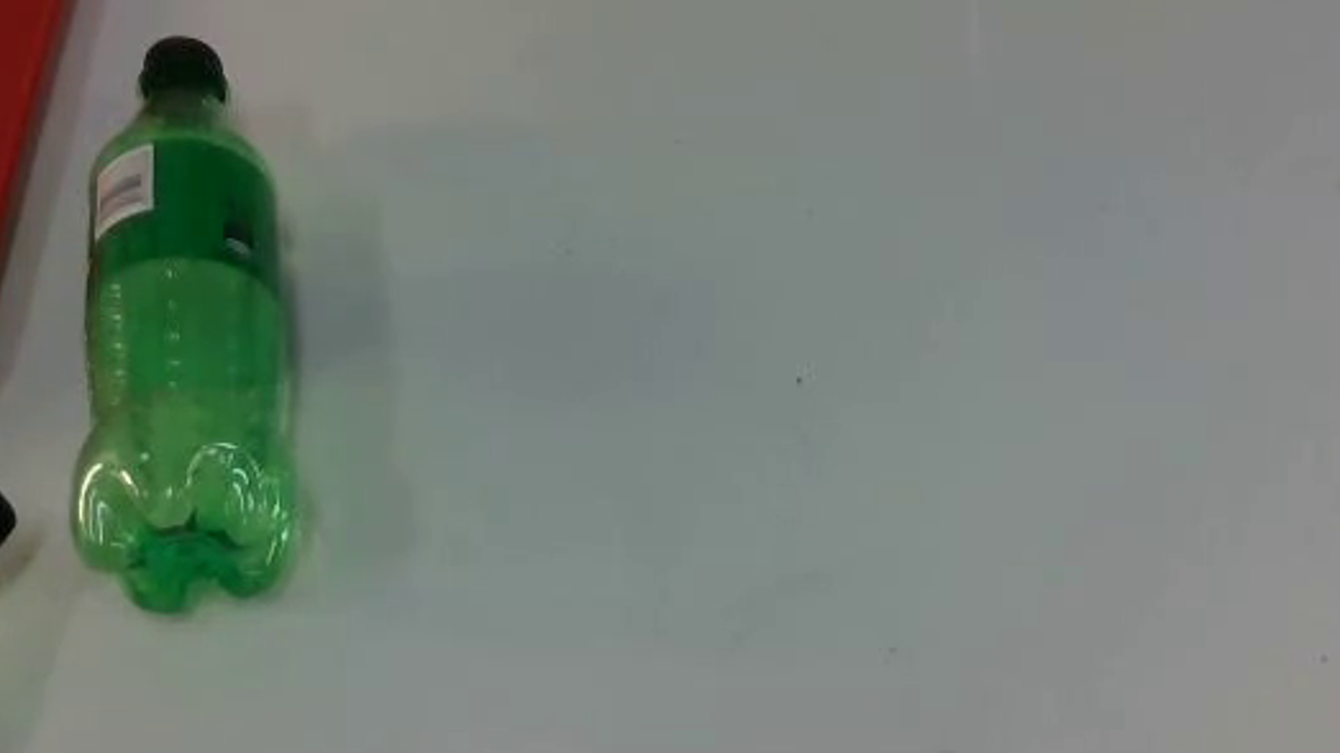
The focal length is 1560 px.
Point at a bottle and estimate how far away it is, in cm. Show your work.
Pixel: (183, 508)
Edge pixels: (88, 325), (288, 325)
Apparent size = 288 - 88 = 200 px
Actual size: about 5.9 cm
Distance = focal length * actual size / apparent size = 1560 * 5.9 / 200 = 46.0 cm
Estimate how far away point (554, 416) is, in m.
0.521
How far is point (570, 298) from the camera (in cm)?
55.7
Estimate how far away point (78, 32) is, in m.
0.656
